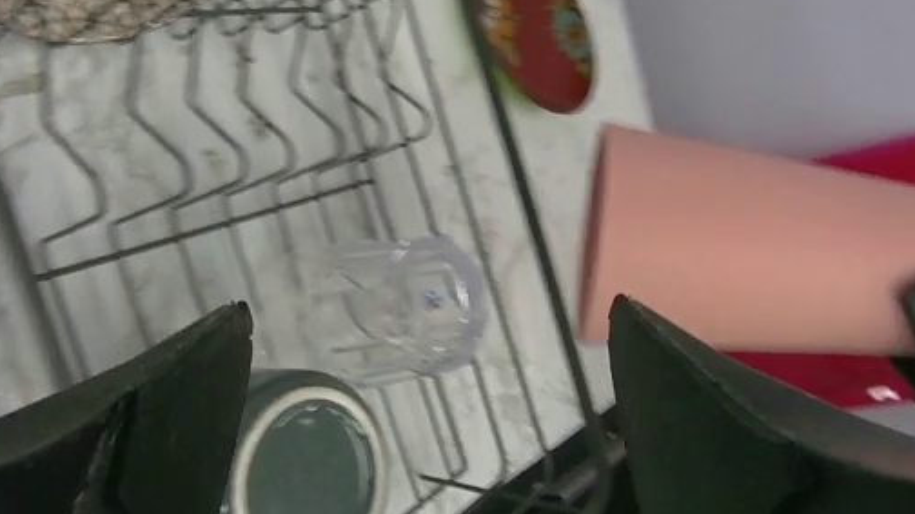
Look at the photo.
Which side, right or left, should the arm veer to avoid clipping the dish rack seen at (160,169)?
right
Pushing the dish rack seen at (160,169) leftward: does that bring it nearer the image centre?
no
